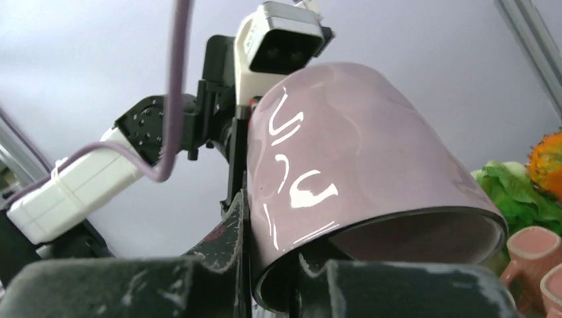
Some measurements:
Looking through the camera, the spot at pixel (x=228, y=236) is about 8.9 centimeters away.
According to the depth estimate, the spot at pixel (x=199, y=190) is 66.6 centimeters from the camera.
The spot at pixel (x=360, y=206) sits 8.0 centimeters from the camera.
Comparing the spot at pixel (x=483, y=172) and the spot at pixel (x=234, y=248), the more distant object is the spot at pixel (x=483, y=172).
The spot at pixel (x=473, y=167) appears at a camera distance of 60.3 centimeters.
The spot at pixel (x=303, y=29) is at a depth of 17.6 centimeters.
